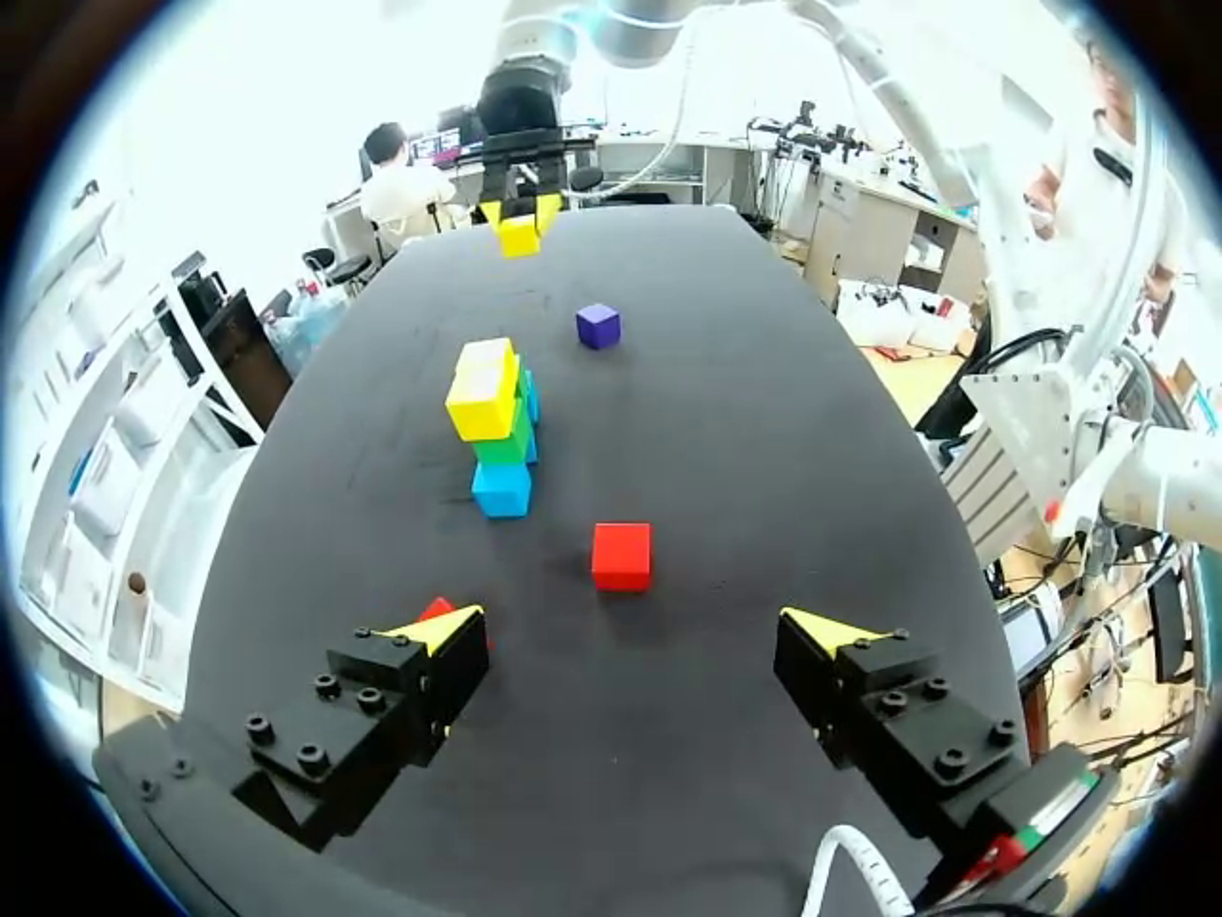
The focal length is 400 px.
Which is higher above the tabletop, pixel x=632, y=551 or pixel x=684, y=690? Pixel x=632, y=551.
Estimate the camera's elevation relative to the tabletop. About 9 inches.
